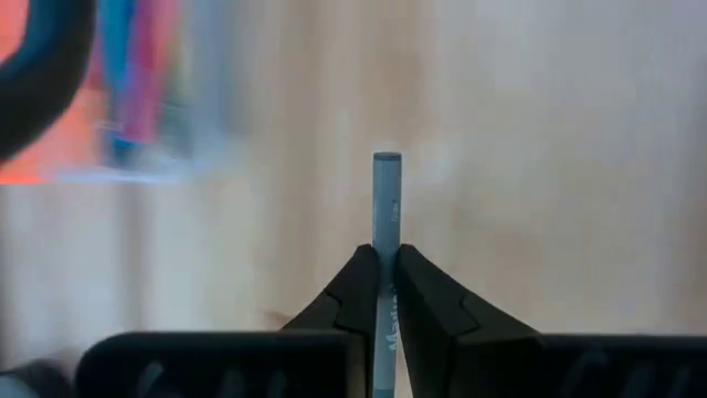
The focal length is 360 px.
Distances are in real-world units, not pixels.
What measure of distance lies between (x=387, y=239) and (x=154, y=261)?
19.4 centimetres

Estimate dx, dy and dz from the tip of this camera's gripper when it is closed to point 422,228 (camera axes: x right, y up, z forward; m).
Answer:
(0.018, 0.008, 0.044)

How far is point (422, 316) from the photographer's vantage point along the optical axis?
7.3 cm

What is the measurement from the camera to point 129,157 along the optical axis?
19.4 cm

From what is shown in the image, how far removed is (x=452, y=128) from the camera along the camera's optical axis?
14.3 centimetres

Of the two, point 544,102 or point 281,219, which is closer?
point 544,102

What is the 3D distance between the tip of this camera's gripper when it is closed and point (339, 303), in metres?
0.042

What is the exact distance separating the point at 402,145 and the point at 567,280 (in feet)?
0.268

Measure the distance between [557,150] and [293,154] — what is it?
114 mm

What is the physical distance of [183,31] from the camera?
7.33 inches

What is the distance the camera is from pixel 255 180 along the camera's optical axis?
188mm

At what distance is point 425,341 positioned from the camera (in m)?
0.071

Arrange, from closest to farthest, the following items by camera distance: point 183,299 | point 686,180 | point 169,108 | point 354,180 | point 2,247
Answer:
point 686,180 < point 354,180 < point 169,108 < point 183,299 < point 2,247

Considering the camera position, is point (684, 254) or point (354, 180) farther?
point (354, 180)

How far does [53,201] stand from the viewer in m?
0.273

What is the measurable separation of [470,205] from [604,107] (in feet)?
0.185

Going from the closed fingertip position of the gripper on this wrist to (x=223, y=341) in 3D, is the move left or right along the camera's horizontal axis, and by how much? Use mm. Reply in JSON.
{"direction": "left", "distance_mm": 23}

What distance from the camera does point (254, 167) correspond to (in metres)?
0.187

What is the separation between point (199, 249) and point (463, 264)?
5.97 inches

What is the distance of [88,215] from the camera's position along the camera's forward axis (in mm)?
255

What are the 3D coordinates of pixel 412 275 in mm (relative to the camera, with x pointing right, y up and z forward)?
(13, -17, 83)

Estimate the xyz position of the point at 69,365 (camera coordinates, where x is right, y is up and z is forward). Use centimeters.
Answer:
(-23.5, -13.4, 29.0)

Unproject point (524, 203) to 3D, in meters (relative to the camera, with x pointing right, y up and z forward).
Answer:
(0.064, -0.001, 0.135)

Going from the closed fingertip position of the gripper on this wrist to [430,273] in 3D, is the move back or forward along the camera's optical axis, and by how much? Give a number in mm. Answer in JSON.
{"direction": "back", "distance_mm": 25}

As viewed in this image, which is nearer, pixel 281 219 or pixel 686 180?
pixel 686 180

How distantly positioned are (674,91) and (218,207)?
203 mm

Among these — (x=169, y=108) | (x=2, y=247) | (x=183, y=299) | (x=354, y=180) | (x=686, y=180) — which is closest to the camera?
(x=686, y=180)
